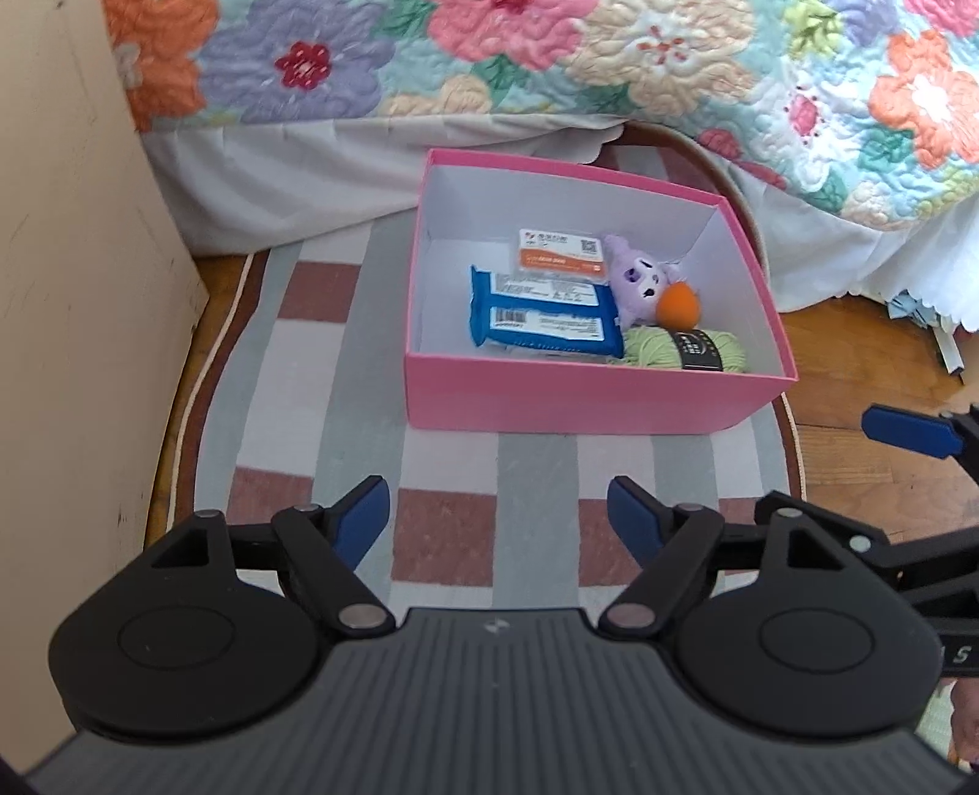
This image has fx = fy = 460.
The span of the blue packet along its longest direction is 4.7 inches.
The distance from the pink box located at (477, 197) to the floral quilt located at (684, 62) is 8.7 inches.
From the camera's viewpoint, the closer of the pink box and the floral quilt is the floral quilt.
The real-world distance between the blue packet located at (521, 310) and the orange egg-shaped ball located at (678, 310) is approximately 5.6 inches.
